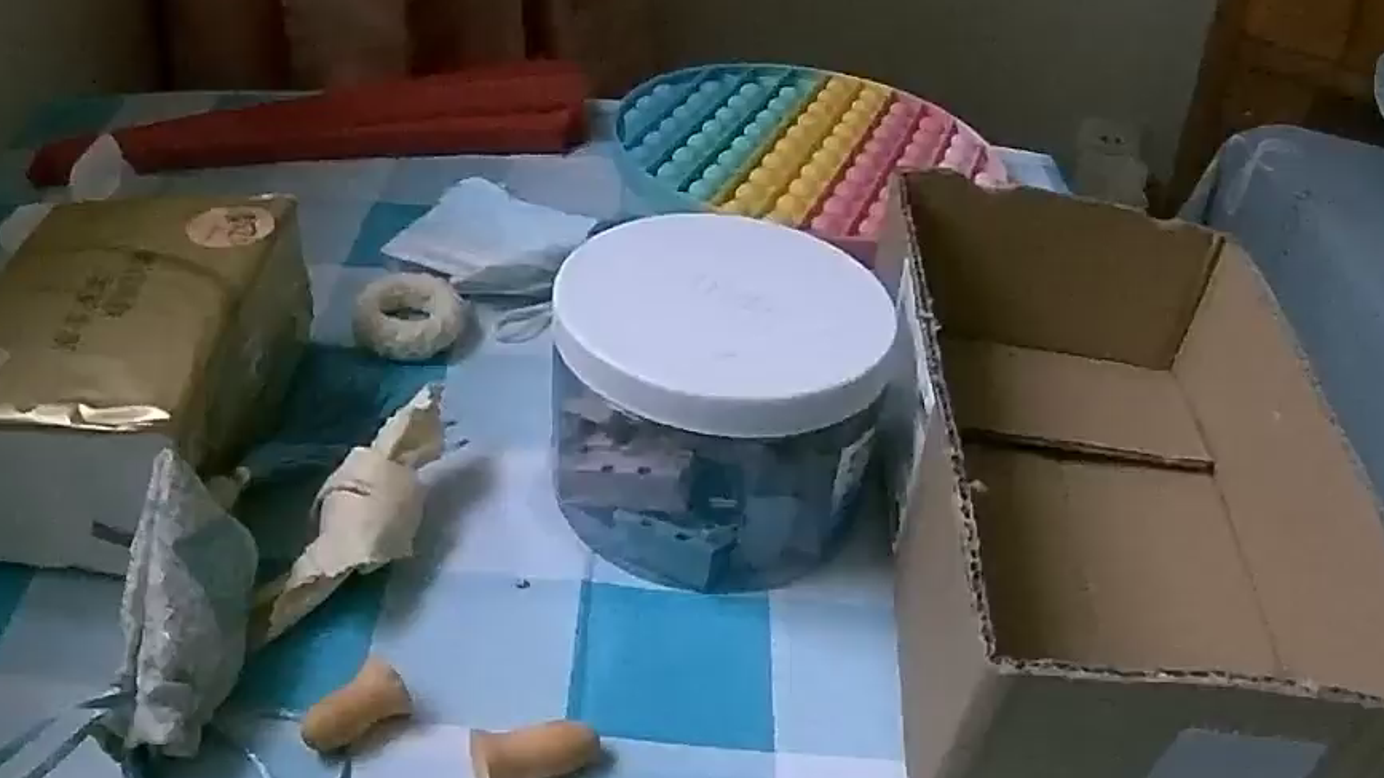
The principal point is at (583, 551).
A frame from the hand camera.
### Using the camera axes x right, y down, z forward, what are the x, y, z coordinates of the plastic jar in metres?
(0.044, -0.054, 0.302)

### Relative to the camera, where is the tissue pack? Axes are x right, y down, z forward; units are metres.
(-0.119, -0.068, 0.323)

